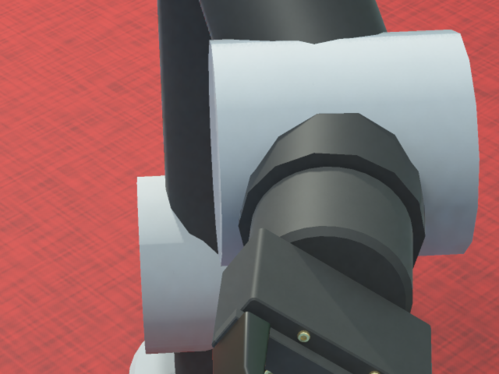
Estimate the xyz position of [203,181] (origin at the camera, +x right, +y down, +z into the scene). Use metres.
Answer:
(-0.026, -0.003, 0.969)

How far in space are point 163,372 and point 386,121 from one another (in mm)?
383

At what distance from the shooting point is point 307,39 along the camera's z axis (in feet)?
2.607

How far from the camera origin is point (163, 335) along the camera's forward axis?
1.010 metres

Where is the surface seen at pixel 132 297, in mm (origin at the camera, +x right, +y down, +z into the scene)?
(-83, 79, 1214)

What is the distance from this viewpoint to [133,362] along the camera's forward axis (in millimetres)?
1110

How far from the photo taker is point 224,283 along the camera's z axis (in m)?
0.701

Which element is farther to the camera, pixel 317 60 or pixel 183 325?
pixel 183 325

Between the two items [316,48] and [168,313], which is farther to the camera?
[168,313]

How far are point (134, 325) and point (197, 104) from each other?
29.2 centimetres

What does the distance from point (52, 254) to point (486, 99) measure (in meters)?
0.397

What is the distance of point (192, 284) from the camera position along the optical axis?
992 mm

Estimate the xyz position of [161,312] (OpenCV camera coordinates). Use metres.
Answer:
(-0.052, 0.074, 0.998)

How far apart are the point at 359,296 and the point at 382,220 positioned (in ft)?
0.115

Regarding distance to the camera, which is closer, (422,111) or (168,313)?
(422,111)

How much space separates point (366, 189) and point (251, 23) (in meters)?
0.123

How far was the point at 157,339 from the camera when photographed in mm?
1013

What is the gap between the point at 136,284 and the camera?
122.6 centimetres

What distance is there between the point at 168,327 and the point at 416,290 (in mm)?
271

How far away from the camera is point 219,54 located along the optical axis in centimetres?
78.6

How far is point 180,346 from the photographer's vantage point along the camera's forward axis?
1.022m
